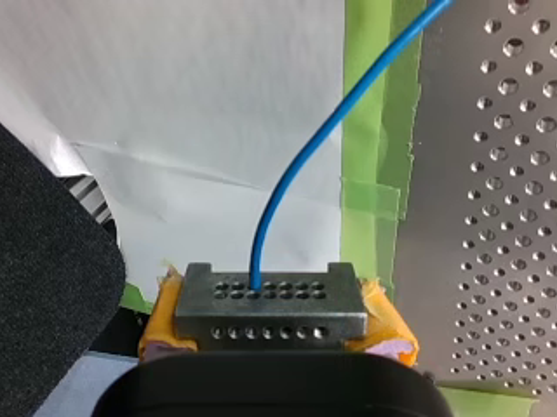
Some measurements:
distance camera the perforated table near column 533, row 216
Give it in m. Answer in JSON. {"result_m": 0.309}
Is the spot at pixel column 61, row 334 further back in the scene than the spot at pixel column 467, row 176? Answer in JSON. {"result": true}
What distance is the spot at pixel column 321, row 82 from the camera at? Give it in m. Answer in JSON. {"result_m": 0.308}
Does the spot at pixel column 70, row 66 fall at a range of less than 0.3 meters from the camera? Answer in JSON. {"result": false}
